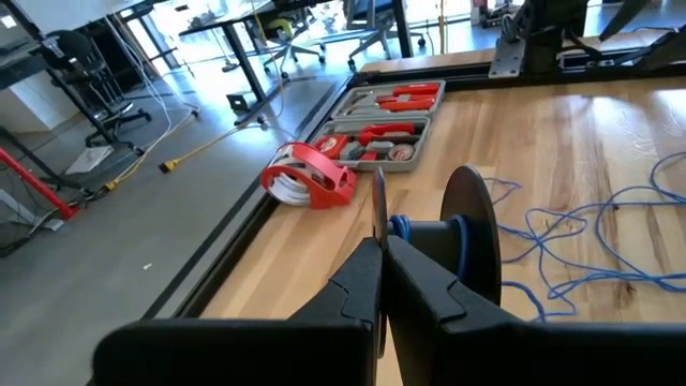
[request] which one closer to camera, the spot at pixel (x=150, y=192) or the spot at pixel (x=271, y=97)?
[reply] spot at pixel (x=150, y=192)
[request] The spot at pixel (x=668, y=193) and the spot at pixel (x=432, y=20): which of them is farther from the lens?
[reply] spot at pixel (x=432, y=20)
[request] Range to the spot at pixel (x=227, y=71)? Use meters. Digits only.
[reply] 4.47
